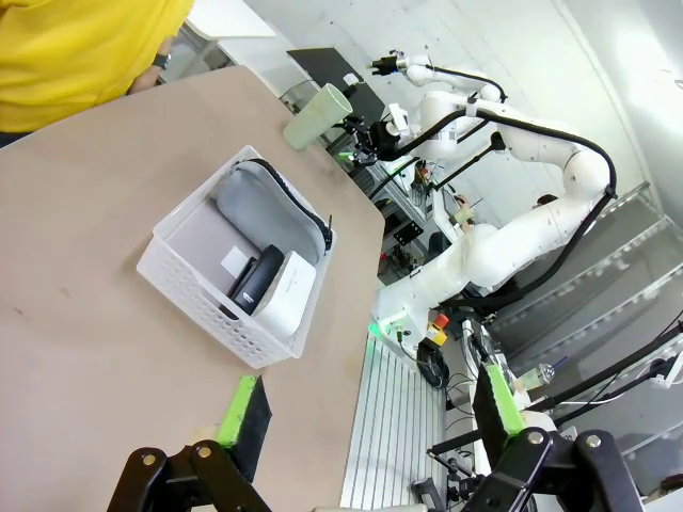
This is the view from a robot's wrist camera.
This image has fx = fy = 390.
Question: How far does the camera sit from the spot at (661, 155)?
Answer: 2081 mm.

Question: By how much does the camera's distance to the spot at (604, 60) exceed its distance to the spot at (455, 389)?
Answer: 952 mm.

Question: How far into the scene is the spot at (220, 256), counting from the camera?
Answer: 520 mm.

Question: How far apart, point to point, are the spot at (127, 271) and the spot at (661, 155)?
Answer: 3193 mm.

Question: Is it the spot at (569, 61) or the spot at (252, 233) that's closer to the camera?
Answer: The spot at (252, 233).

